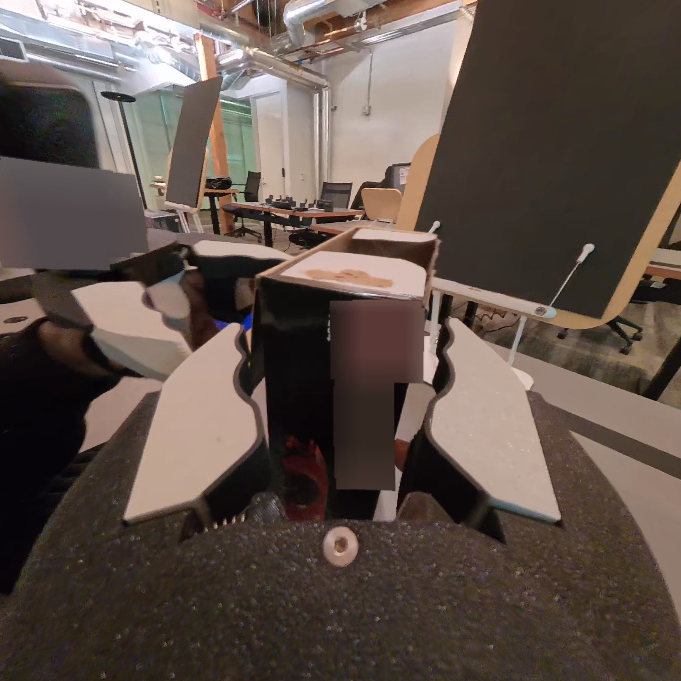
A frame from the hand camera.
### The point at 237,413 — depth? Use a full sentence.
The point at 237,413 is at a depth of 8.0 centimeters.

### Based on this photo, what's the distance between the point at 237,413 and the point at 92,28? Use a full sentence.
Between the point at 237,413 and the point at 92,28, the distance is 723.4 centimeters.

### If you measured straight from the point at 24,403 to the point at 145,1 with a ruler, what would you get? Use a full sentence.
A string stretched from the point at 24,403 to the point at 145,1 would measure 535.7 centimeters.

### Give me the direct distance from the point at 290,293 to the point at 185,67. Use a full sentence.
Going straight from the point at 290,293 to the point at 185,67 covers 686.9 centimeters.

